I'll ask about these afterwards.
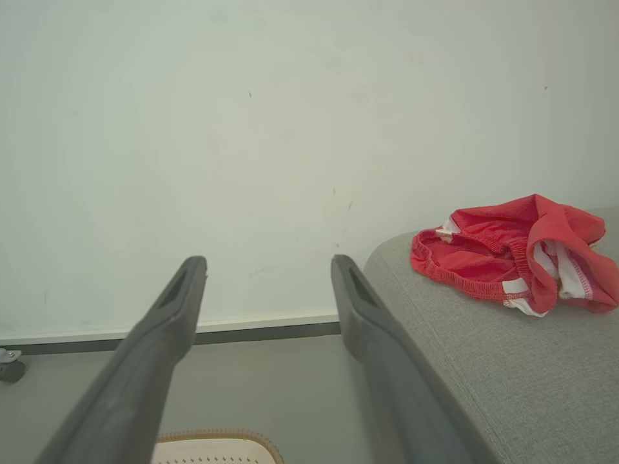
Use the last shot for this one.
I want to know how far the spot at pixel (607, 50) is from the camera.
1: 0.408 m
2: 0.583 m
2: 0.583 m
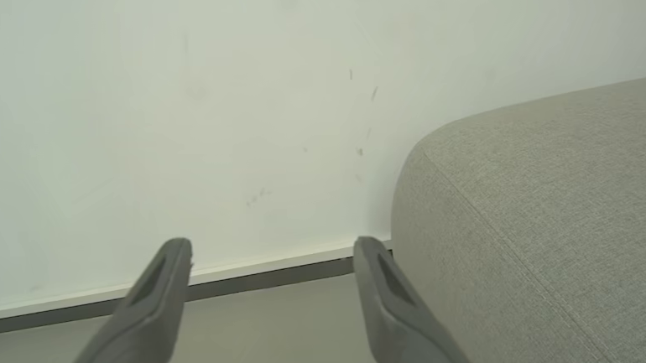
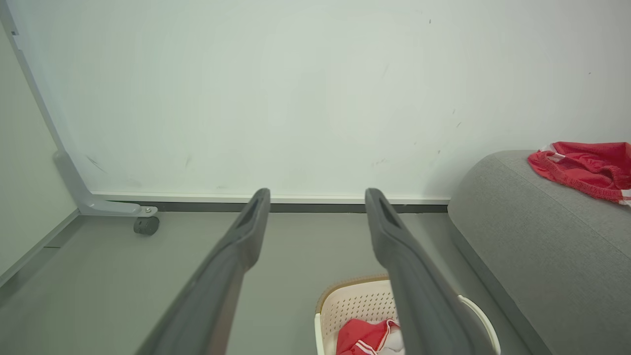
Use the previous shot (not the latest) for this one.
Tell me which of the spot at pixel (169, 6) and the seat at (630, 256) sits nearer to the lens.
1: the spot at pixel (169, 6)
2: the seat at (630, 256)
2: the seat at (630, 256)
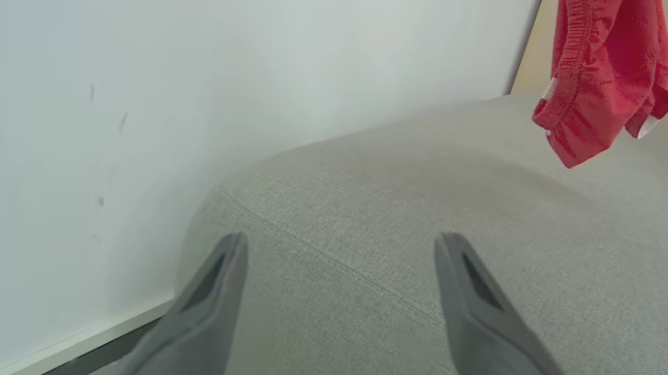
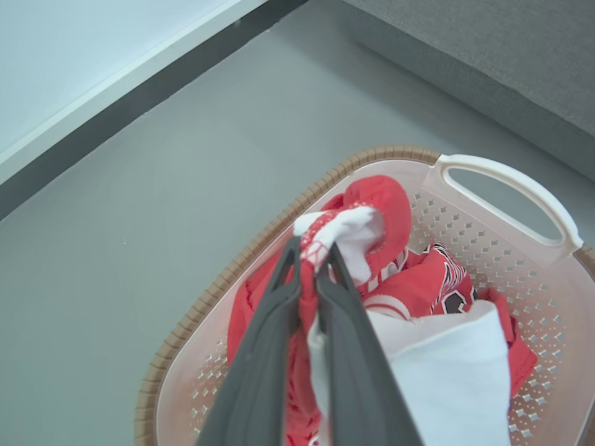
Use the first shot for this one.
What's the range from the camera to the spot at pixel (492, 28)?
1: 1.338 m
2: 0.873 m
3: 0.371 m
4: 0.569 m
4: 0.569 m
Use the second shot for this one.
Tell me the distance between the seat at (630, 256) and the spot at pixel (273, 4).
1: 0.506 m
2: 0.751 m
1: 0.506 m
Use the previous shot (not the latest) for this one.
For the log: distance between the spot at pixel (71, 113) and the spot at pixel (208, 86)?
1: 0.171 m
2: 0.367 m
1: 0.171 m
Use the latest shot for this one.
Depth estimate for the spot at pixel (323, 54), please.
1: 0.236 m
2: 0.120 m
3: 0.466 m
3: 0.466 m
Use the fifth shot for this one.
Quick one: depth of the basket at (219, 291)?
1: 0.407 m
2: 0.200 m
2: 0.200 m
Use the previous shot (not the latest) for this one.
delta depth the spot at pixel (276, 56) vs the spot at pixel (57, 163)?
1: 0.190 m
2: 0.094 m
1: 0.190 m
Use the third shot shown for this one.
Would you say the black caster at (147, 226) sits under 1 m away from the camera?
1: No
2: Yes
2: Yes
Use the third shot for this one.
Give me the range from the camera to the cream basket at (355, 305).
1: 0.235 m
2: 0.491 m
2: 0.491 m
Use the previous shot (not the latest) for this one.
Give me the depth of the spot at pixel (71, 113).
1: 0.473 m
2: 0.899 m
1: 0.473 m
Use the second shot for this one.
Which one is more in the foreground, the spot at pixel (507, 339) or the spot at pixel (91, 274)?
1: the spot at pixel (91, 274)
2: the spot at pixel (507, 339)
2: the spot at pixel (507, 339)
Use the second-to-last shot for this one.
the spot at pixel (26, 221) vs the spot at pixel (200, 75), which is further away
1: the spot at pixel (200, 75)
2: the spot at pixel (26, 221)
1: the spot at pixel (200, 75)
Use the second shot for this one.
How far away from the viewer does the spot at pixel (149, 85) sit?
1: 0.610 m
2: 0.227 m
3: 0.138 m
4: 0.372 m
1: 0.610 m
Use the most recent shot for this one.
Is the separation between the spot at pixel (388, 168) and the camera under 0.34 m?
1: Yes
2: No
1: Yes
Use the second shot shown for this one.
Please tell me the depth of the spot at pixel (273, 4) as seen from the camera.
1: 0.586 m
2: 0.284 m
1: 0.586 m
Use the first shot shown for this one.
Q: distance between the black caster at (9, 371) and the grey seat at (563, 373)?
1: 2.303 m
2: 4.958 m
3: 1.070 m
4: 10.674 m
3: 1.070 m
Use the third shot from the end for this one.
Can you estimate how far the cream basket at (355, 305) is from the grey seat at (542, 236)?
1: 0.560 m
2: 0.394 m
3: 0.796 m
2: 0.394 m
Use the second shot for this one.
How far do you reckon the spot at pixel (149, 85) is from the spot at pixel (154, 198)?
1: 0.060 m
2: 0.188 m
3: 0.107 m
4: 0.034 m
2: 0.188 m
